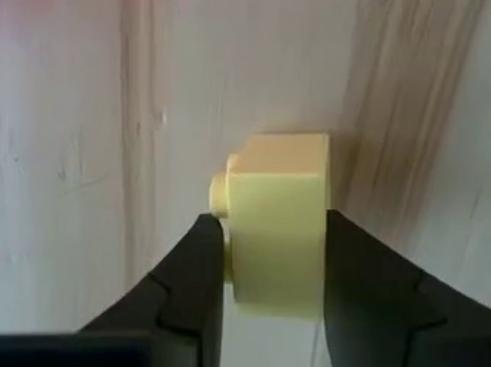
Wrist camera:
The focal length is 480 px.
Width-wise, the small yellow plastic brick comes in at 1.9 cm.
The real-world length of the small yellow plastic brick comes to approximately 3.9 cm.
